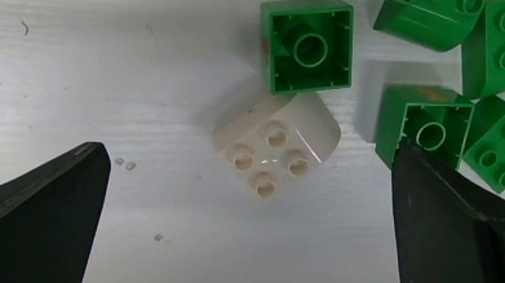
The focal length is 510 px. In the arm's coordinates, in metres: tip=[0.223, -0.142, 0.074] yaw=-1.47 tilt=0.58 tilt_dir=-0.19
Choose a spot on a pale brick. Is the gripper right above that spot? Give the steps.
Pale brick: pixel (278, 140)
Spot straight below the gripper: (209, 90)
Gap right in the picture ≈ 0.025 m
Gap up in the picture ≈ -0.016 m
Picture right, in the arm's axes = (cos(yaw), sin(yaw)) = (cos(-1.47), sin(-1.47)) = (0.101, -0.995)
Picture up, in the arm's axes = (-sin(yaw), cos(yaw)) = (0.995, 0.101)
Move = gap right × picture right + gap up × picture up = 0.025 × (0.101, -0.995) + (-0.016) × (0.995, 0.101) = (-0.013, -0.026) m
New position = tip + move = (0.223, -0.142) + (-0.013, -0.026) = (0.210, -0.168) m
Length of the move = √((-0.013)² + (-0.026)²) = 0.029 m
Lined up (within 0.02 m)? 0.029 ≥ 0.02, so no
